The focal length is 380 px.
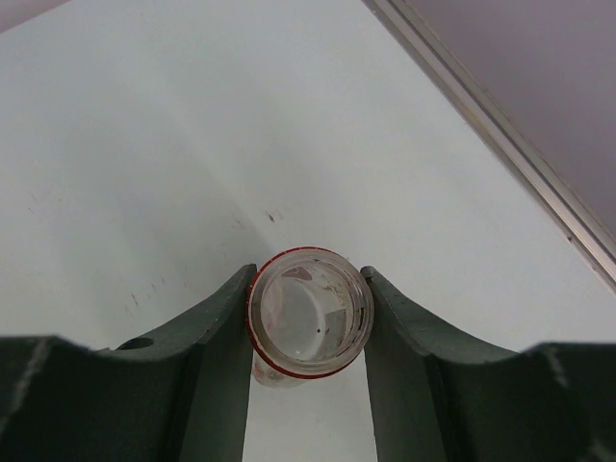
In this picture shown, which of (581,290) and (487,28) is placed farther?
(487,28)

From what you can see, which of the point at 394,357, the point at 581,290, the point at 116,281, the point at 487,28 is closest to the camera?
the point at 394,357

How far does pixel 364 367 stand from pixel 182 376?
20.4cm

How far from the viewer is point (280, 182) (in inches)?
10.69

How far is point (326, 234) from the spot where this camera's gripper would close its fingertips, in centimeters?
11.8

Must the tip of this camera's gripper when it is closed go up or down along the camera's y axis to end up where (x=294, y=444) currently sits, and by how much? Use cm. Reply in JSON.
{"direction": "down", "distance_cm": 11.5}

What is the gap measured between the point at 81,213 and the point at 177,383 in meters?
0.24

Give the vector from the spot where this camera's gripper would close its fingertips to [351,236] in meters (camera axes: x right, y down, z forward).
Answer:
(0.029, -0.015, 0.118)

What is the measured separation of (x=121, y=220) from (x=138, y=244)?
2.1 centimetres

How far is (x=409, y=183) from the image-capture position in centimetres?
28.1

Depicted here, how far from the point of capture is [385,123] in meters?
0.29

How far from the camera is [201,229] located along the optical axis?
0.26 m

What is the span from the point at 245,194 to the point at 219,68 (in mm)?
104

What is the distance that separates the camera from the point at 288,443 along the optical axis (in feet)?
0.77

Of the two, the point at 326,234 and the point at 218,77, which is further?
the point at 218,77

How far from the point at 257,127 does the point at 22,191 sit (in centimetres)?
16.7

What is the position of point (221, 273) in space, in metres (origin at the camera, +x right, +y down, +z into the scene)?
(-0.061, 0.027, 0.254)

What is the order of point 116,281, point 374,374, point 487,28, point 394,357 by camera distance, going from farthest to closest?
1. point 487,28
2. point 116,281
3. point 374,374
4. point 394,357

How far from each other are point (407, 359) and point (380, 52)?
289 mm

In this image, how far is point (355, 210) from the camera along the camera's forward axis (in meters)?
0.27

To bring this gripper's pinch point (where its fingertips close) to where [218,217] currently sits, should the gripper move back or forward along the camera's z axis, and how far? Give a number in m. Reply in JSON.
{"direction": "forward", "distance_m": 0.113}

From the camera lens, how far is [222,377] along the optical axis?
0.09 metres

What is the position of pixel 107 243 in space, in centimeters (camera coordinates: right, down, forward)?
(-13.8, 0.7, 25.2)

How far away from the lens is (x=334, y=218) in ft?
0.88

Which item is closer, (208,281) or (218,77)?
(208,281)

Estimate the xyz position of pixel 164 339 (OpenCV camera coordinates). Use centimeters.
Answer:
(-3.1, 2.2, 7.9)

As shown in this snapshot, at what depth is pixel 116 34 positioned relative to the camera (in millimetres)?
287
